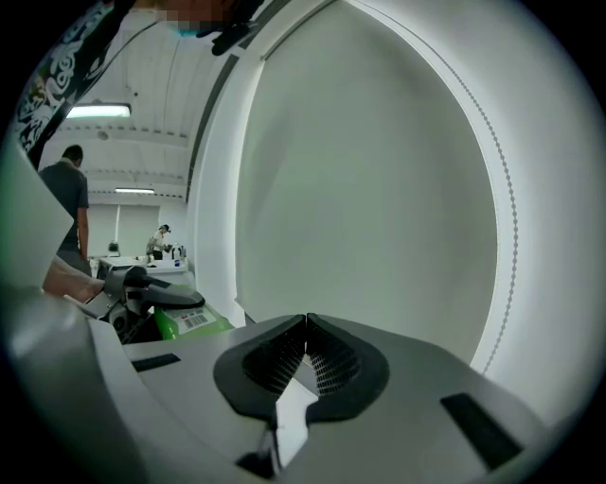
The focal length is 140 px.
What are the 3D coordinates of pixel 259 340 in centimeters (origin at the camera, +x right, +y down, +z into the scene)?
(-2.3, 5.0, 6.4)

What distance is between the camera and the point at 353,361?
0.174ft

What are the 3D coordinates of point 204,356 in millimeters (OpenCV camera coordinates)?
(-43, 49, 45)

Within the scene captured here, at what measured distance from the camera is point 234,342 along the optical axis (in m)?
0.059

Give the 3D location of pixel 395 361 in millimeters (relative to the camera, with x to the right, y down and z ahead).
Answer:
(38, 49, 43)

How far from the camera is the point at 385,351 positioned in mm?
52

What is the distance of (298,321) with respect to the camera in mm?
91

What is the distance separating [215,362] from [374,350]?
0.230 ft

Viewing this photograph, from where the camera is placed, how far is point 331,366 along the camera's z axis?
68mm

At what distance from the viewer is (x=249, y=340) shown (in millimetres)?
63

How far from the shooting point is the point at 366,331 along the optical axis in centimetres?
7.3

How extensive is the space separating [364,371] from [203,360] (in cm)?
6.6

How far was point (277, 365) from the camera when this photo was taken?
0.069m

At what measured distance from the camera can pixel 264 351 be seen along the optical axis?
6.1cm

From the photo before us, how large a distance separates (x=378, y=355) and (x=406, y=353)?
1.4cm
